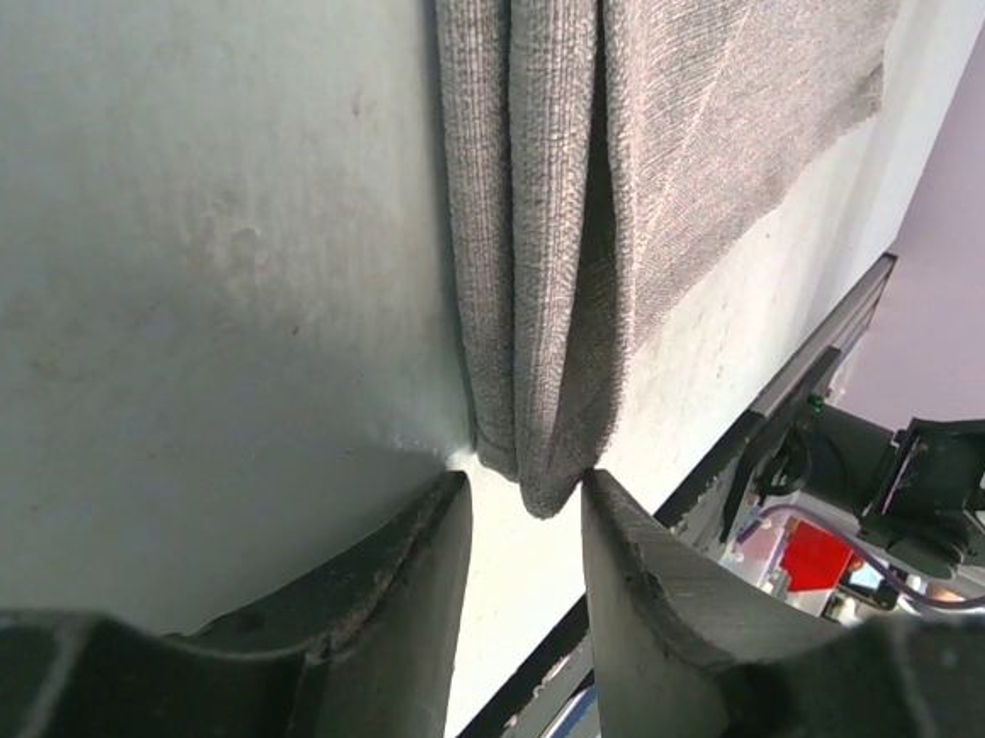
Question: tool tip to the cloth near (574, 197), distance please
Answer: Estimated at 6.6 centimeters.

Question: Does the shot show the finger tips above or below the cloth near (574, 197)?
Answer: In the shot, the finger tips are below the cloth near (574, 197).

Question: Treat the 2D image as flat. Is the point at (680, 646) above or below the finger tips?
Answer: In the 2D image, the point at (680, 646) is below the finger tips.

